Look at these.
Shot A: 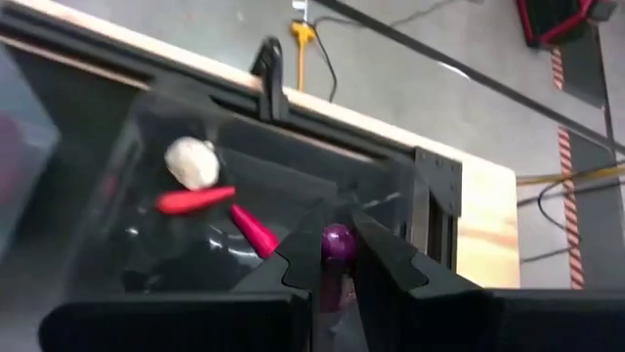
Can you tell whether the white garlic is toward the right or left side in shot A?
Left.
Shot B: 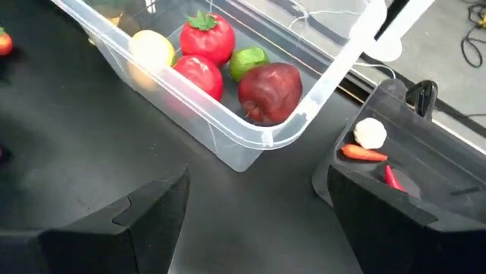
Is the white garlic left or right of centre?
Right.
